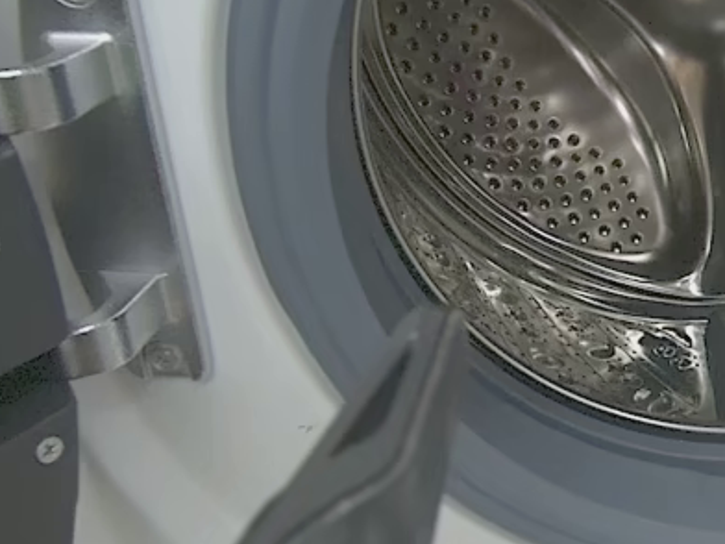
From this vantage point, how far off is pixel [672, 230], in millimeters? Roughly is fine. 672 mm.
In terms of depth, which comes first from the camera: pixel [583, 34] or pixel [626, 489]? Pixel [626, 489].
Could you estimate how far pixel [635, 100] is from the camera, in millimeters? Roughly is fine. 624 mm.
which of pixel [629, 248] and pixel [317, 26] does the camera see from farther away Pixel [629, 248].
